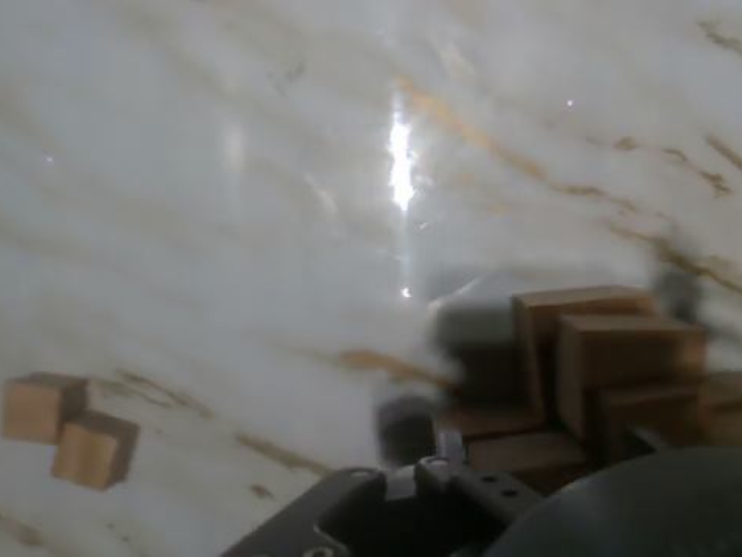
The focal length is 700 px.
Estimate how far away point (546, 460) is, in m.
0.287
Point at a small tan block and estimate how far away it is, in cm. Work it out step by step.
Position in the image: (44, 395)
Opposite edges: (42, 443), (46, 373)
Size in pixels = sqrt((46 - 42)^2 + (443 - 373)^2) = 70 px
Real size ≈ 3.7 cm
Distance = focal length * real size / size in pixels = 700 * 3.7 / 70 = 37.0 cm
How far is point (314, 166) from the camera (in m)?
0.382
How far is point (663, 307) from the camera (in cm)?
38.8
